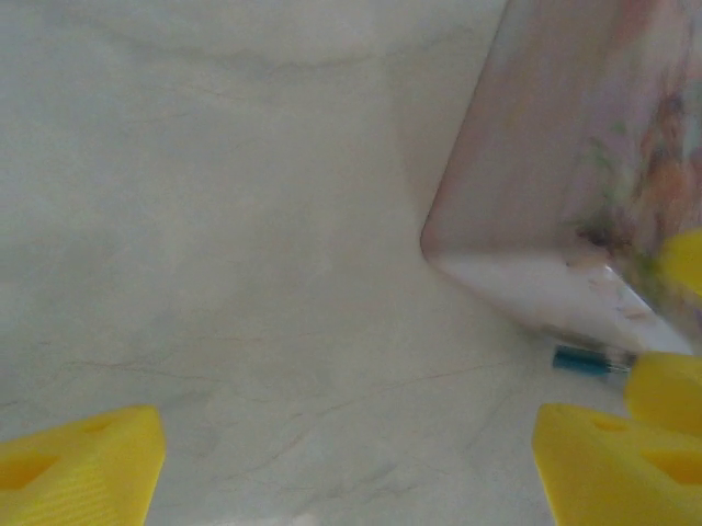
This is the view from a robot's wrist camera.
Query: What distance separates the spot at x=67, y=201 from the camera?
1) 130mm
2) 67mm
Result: 1
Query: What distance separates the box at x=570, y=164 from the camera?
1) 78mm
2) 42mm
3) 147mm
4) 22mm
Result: 3
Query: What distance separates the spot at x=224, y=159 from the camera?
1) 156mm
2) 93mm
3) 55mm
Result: 1
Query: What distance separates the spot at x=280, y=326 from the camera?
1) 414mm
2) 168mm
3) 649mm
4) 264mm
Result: 2
